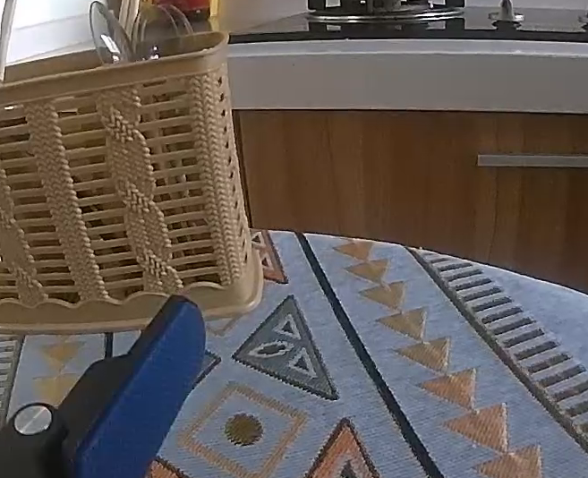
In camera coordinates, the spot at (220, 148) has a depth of 268 mm.
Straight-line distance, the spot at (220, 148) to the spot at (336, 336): 110 mm.
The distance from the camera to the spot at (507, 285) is 291 mm.
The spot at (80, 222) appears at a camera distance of 273 mm.
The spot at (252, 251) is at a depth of 320 mm.
